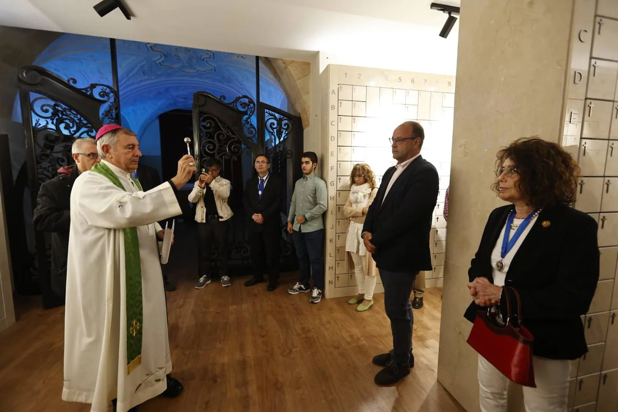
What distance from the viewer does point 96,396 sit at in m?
1.46

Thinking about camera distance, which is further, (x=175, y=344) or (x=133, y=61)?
(x=133, y=61)

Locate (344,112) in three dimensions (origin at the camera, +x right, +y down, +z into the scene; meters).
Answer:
(0.39, -1.03, 3.12)

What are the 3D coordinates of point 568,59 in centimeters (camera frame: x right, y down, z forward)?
(105, -59, 114)

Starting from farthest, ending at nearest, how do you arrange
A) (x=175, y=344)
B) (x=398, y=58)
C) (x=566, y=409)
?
(x=398, y=58), (x=175, y=344), (x=566, y=409)

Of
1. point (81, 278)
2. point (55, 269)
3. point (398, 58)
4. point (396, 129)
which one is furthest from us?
point (398, 58)

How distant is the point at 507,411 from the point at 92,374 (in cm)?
220

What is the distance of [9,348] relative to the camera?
7.68 ft

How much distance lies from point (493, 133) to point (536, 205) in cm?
56

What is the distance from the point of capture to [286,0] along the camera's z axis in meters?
2.61

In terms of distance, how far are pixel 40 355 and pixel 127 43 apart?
4.08 meters

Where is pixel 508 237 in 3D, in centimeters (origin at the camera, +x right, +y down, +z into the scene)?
(85, 14, 121)

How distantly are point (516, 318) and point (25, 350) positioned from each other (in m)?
3.41

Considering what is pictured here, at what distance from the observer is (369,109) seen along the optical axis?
125 inches

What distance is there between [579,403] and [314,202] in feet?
7.97

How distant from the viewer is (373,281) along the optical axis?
3.03 meters

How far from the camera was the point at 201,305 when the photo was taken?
3115mm

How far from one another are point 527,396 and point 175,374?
210 cm

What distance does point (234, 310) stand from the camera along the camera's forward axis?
3.00 m

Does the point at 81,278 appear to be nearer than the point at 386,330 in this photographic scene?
Yes

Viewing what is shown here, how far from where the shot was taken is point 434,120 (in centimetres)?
338

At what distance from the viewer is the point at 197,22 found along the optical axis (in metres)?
3.00

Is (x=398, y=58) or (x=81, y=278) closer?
(x=81, y=278)
